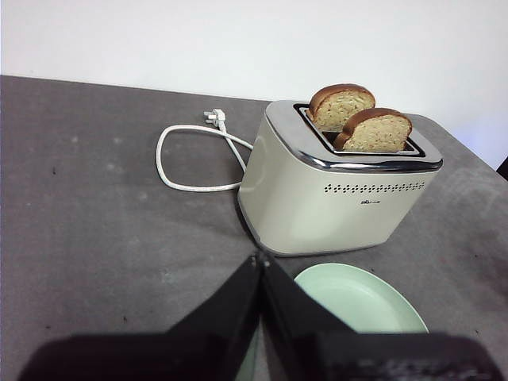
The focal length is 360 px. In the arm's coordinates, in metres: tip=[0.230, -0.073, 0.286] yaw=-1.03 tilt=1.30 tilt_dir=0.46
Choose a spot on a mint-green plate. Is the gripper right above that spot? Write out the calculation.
Mint-green plate: at (353, 294)
Spot straight below the gripper: below the picture
Error right in the picture ≈ 0.207 m
Error up in the picture ≈ 0.222 m
Picture right, in the arm's axes = (cos(yaw), sin(yaw)) = (cos(-1.03), sin(-1.03)) = (0.515, -0.857)
Picture up, in the arm's axes = (-sin(yaw), cos(yaw)) = (0.857, 0.515)
Move = error right × picture right + error up × picture up = 0.207 × (0.515, -0.857) + 0.222 × (0.857, 0.515) = (0.297, -0.063) m
New position = tip + move = (0.230, -0.073) + (0.297, -0.063) = (0.527, -0.136) m
Length of the move = √(0.297² + (-0.063)²) = 0.304 m
Lined up (within 0.02 m)? 0.304 ≥ 0.02, so no
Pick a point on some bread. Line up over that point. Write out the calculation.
Bread: at (375, 130)
Spot straight below the gripper: below the picture
Error right in the picture ≈ 0.165 m
Error up in the picture ≈ 0.312 m
Picture right, in the arm's axes = (cos(yaw), sin(yaw)) = (cos(-1.03), sin(-1.03)) = (0.515, -0.857)
Picture up, in the arm's axes = (-sin(yaw), cos(yaw)) = (0.857, 0.515)
Move = error right × picture right + error up × picture up = 0.165 × (0.515, -0.857) + 0.312 × (0.857, 0.515) = (0.352, 0.019) m
New position = tip + move = (0.230, -0.073) + (0.352, 0.019) = (0.582, -0.054) m
Length of the move = √(0.352² + 0.019²) = 0.353 m
Lined up before the move (within 0.02 m)? 0.353 ≥ 0.02, so no
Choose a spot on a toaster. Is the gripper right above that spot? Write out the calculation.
Toaster: at (313, 198)
Spot straight below the gripper: below the picture
Error right in the picture ≈ 0.107 m
Error up in the picture ≈ 0.254 m
Picture right, in the arm's axes = (cos(yaw), sin(yaw)) = (cos(-1.03), sin(-1.03)) = (0.515, -0.857)
Picture up, in the arm's axes = (-sin(yaw), cos(yaw)) = (0.857, 0.515)
Move = error right × picture right + error up × picture up = 0.107 × (0.515, -0.857) + 0.254 × (0.857, 0.515) = (0.273, 0.039) m
New position = tip + move = (0.230, -0.073) + (0.273, 0.039) = (0.503, -0.034) m
Length of the move = √(0.273² + 0.039²) = 0.276 m
Lined up (within 0.02 m)? 0.276 ≥ 0.02, so no
